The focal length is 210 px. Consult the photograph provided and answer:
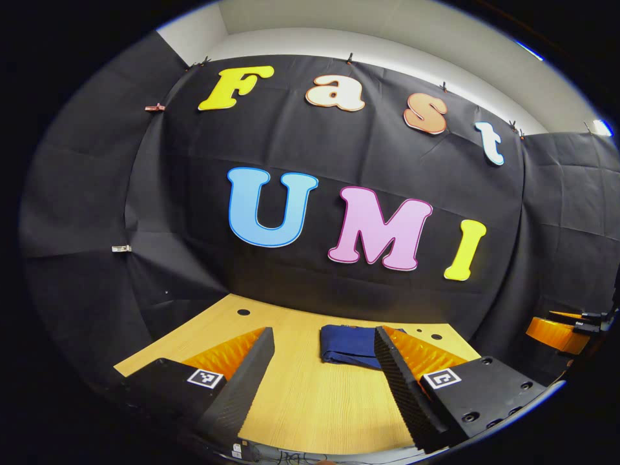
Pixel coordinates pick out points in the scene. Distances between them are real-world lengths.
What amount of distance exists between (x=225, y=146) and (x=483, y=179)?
3.495 feet

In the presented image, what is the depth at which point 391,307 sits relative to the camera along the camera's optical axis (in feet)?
2.576

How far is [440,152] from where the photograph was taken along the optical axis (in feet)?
2.085

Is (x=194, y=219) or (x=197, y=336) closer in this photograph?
(x=197, y=336)

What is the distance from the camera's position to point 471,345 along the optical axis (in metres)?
0.692

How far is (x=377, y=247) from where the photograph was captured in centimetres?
70.1

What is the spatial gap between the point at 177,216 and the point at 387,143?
888mm

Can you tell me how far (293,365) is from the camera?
499 mm

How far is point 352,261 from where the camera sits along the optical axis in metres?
0.726

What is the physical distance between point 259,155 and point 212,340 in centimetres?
72.9

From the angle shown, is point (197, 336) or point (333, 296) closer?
point (197, 336)

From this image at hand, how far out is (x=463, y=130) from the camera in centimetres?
61.6

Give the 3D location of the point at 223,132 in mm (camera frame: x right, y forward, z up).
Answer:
(-342, 665, 439)

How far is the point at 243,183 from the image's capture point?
692 millimetres

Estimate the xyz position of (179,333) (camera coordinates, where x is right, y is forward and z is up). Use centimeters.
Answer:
(-44.7, 51.1, -37.6)

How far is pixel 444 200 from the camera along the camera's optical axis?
651mm

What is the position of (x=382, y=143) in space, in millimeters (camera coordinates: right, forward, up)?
(252, 646, 364)

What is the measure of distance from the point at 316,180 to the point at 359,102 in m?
0.404

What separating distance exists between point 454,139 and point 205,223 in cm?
109.8

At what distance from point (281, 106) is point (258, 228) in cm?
53.7
